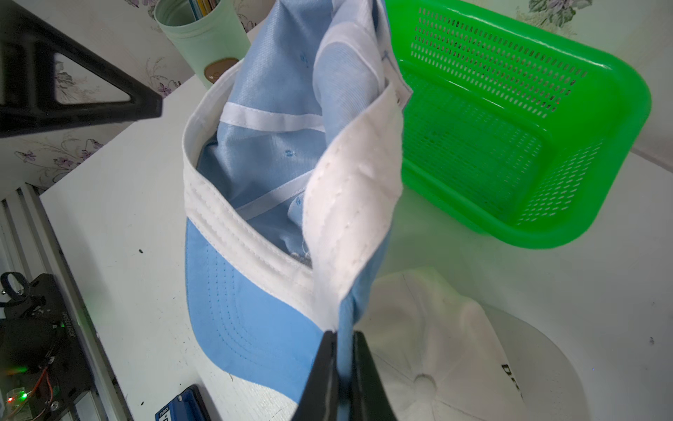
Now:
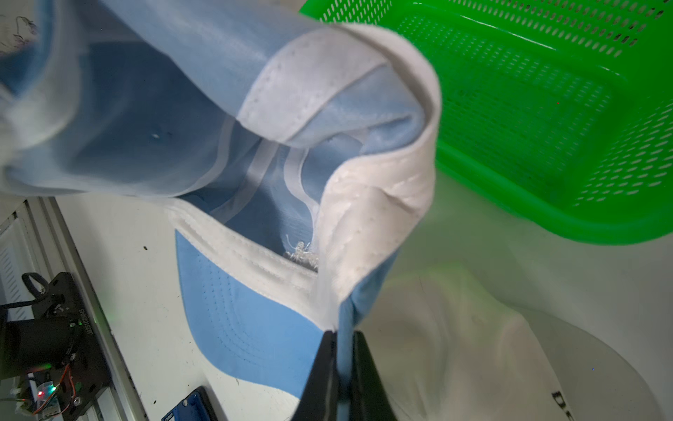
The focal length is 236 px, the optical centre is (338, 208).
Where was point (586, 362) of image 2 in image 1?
[528, 347]
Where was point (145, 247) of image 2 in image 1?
[140, 250]
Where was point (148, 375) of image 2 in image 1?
[136, 377]
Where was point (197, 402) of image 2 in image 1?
[191, 399]
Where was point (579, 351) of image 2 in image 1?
[523, 338]
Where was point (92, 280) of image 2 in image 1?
[77, 281]
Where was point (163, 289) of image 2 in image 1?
[158, 291]
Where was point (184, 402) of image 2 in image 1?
[179, 397]
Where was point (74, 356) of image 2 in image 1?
[53, 359]
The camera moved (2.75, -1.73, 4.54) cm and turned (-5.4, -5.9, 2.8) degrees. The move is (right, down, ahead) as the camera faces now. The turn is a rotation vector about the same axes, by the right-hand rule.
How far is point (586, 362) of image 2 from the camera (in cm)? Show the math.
Same point in image 1: (528, 347)
Lens distortion: small, but non-square pixels can throw off triangulation
Depth by eye ≈ 21.2 cm
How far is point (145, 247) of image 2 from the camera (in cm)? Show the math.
Same point in image 1: (140, 250)
Lens distortion: small
Corrected for the turn = (140, 250) rotated by (5.4, 5.9, -2.8) degrees = (182, 233)
Shift in x = 182 − 145 = 37 px
Pixels from centre = 182 − 338 = -156 px
Depth = (focal length × move right − pixels from centre × move ahead) / shift = (236 × 2.75 − (-156) × 4.54) / 37 = (649 − (-708.24)) / 37 = 1357.24 / 37 = 36.7 cm
